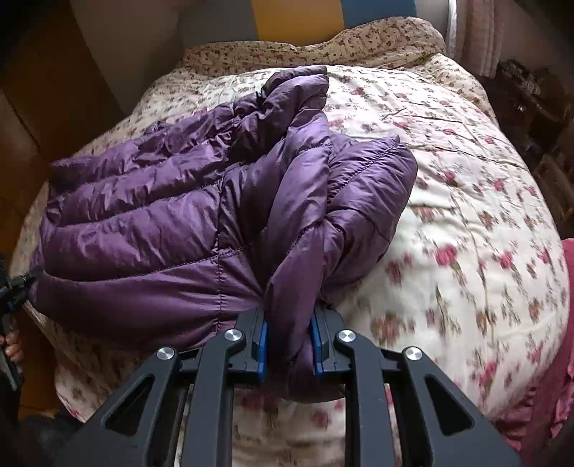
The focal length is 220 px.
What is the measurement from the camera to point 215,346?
2.71 inches

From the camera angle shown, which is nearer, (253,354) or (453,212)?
(253,354)

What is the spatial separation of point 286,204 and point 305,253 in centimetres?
3.0

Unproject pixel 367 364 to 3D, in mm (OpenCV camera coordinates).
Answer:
(26, 40, 60)

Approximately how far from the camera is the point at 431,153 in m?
0.217

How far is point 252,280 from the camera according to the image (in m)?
0.128

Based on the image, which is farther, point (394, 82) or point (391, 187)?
point (394, 82)

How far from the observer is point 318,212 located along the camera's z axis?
0.317 ft

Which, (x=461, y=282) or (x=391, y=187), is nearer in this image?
(x=391, y=187)

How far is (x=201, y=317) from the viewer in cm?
11.6

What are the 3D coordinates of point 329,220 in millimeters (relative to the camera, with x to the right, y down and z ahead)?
(21, -10, 105)

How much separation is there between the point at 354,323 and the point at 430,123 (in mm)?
312

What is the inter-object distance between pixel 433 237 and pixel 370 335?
10.4 centimetres

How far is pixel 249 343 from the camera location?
0.076 m

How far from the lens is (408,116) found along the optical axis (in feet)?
0.862

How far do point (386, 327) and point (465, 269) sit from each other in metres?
0.092

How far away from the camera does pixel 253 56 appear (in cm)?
70.9

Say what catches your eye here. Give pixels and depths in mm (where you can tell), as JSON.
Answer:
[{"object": "floral pillow", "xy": [316, 50]}, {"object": "purple quilted puffer jacket", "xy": [179, 223]}, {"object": "floral bedspread", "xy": [466, 201], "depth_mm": 177}]
